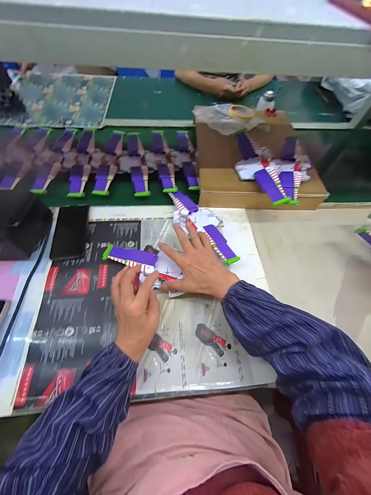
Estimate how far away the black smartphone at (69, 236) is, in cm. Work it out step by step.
Opposite edges: (76, 206), (66, 259)
True size across the line of sight ≈ 13.6 cm
Apparent size = √((76 − 66)² + (259 − 206)²) = 54 px
Focal length ≈ 200 px
Distance = focal length × true size ÷ apparent size = 200 × 13.6 ÷ 54 = 50.4 cm
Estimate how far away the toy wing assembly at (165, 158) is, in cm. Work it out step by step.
Opposite edges: (155, 131), (171, 192)
True size across the line of sight ≈ 20.3 cm
Apparent size = √((171 − 155)² + (192 − 131)²) = 63 px
Distance = focal length × true size ÷ apparent size = 200 × 20.3 ÷ 63 = 64.4 cm
